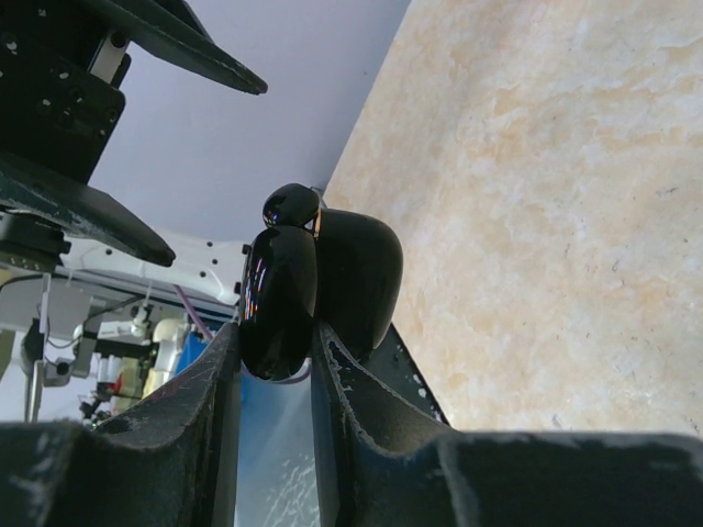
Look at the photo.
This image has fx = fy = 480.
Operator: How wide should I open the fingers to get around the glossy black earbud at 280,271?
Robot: 2cm
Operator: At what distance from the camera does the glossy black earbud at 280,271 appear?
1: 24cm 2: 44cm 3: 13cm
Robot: 3: 13cm
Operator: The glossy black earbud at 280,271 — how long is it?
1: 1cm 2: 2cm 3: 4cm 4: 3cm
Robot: 3: 4cm
